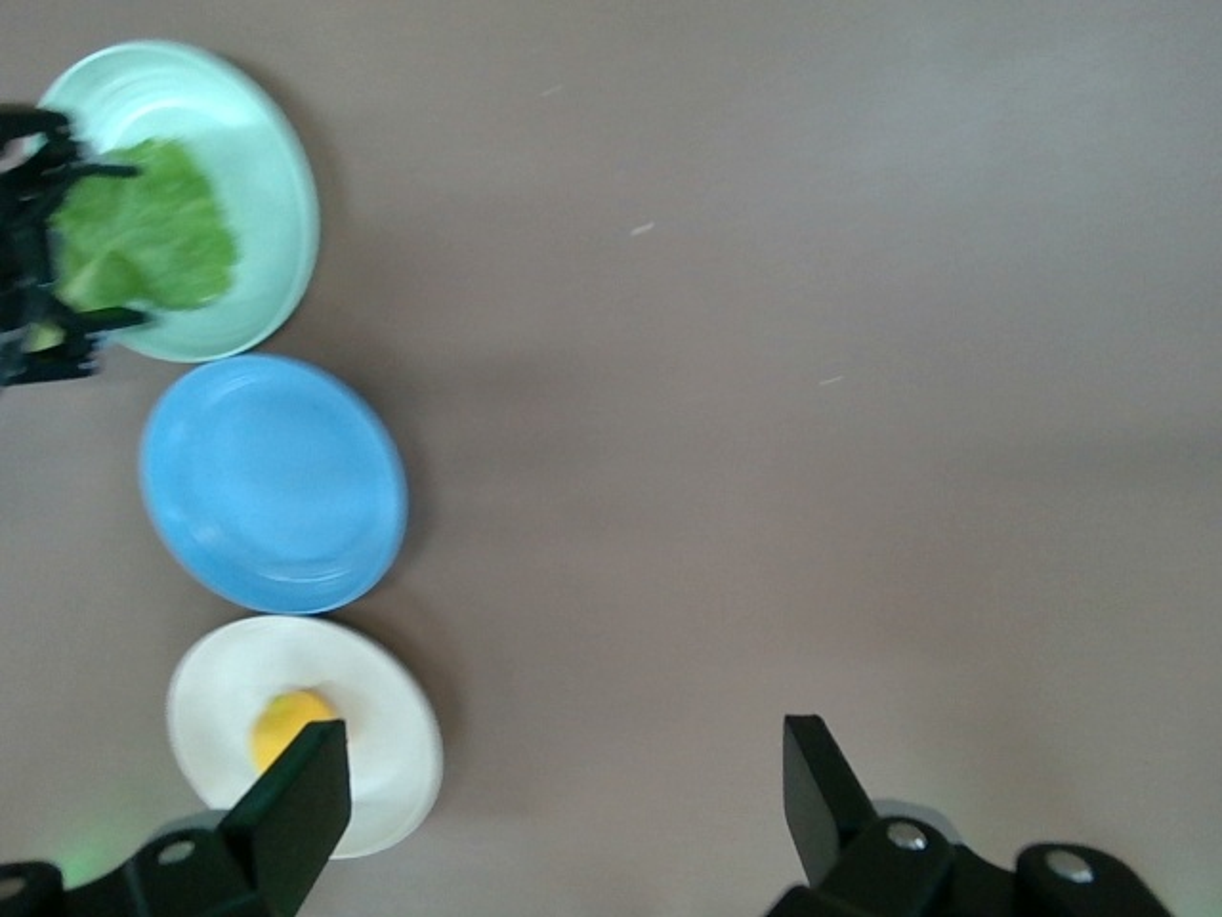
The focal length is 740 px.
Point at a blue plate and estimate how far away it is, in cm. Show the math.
Position in the image: (273, 486)
Edge pixels: (142, 484), (405, 484)
Span in pixels = 405 − 142 = 263 px
True span ≈ 19.9 cm
Depth = focal length × true span ÷ span in pixels = 740 × 19.9 ÷ 263 = 56.0 cm
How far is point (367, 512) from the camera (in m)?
0.55
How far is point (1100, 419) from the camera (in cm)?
48.1
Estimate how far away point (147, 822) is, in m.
0.69
